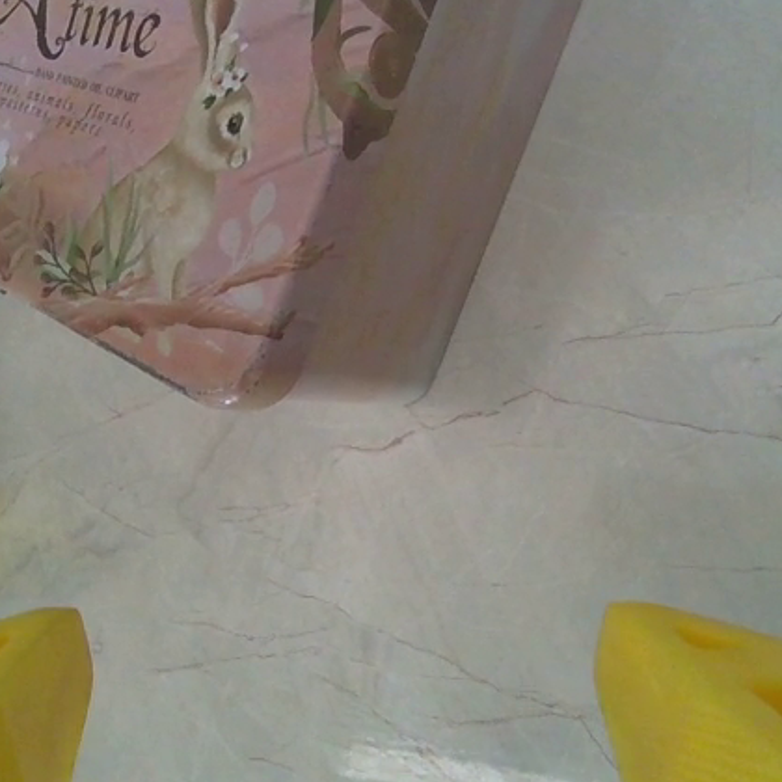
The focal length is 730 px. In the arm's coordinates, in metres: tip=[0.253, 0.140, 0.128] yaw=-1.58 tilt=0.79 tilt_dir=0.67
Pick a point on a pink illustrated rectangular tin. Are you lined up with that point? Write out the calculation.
Pink illustrated rectangular tin: pixel (114, 142)
Spot straight below the gripper: (580, 544)
Error right in the image ≈ -0.082 m
Error up in the image ≈ 0.100 m
Image right, in the arm's axes = (cos(yaw), sin(yaw)) = (cos(-1.58), sin(-1.58)) = (-0.009, -1.000)
Image up, in the arm's axes = (-sin(yaw), cos(yaw)) = (1.000, -0.009)
Move = error right · image right + error up · image up = -0.082 · (-0.009, -1.000) + 0.100 · (1.000, -0.009) = (0.101, 0.081) m
New position = tip + move = (0.253, 0.140) + (0.101, 0.081) = (0.354, 0.221) m
Distance to move = √(0.101² + 0.081²) = 0.129 m
Lined up (within 0.02 m)? 0.129 ≥ 0.02, so no
